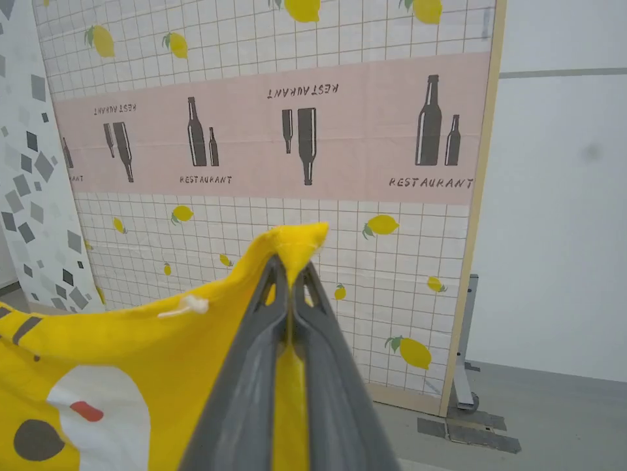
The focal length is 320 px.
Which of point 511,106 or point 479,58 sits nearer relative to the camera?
point 479,58

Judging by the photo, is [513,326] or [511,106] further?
[513,326]

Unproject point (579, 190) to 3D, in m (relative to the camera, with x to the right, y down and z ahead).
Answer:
(0.645, -0.109, 0.837)

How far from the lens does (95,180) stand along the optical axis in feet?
3.32

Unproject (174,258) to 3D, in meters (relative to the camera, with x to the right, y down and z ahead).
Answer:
(-0.457, 0.075, 1.024)

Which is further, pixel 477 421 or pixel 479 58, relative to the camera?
pixel 477 421

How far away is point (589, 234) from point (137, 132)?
4.089 feet

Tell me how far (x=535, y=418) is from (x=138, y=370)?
113.1 cm

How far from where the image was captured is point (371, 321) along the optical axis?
0.90 metres

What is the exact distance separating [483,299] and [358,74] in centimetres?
71.2

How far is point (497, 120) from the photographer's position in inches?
33.01

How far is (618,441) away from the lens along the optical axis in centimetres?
86.2

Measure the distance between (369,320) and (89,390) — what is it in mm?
789

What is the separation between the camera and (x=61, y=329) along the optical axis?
176 millimetres

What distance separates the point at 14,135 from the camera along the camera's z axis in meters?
1.05

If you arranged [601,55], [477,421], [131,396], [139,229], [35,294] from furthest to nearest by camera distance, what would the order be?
1. [35,294]
2. [139,229]
3. [477,421]
4. [601,55]
5. [131,396]

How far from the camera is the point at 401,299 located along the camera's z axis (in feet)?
2.81

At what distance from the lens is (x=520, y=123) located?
0.83 metres

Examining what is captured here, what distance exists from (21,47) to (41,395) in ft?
4.20

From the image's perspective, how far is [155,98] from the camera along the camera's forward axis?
858 millimetres

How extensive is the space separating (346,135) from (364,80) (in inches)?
4.79

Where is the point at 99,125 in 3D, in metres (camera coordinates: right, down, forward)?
(-0.664, -0.342, 0.934)

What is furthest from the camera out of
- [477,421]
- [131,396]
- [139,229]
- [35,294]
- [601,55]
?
[35,294]
